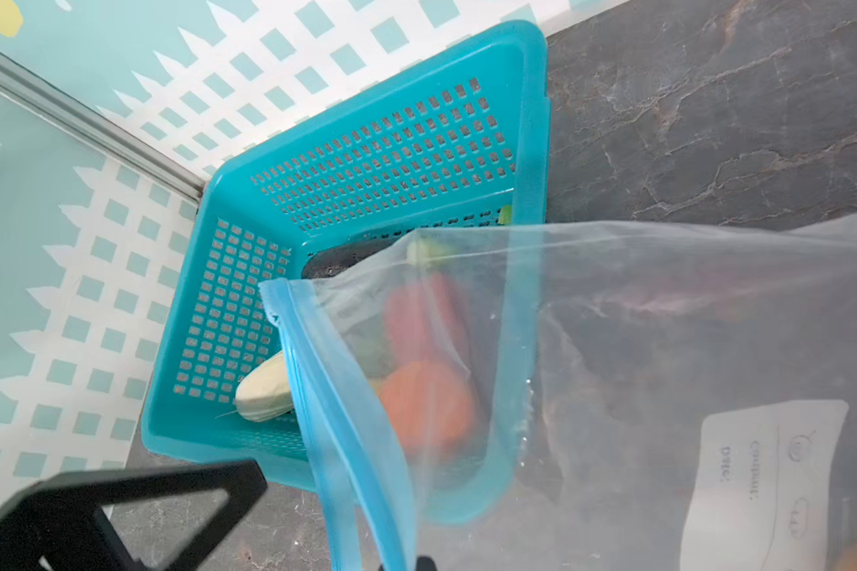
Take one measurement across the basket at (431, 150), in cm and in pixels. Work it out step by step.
True size: about 38.4 cm
Edges: (159, 453), (528, 23)
Apparent size = sqrt((528 - 159)^2 + (453 - 23)^2) = 567 px
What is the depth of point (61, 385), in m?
0.626
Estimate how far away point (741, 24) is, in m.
0.286
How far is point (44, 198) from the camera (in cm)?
61.8
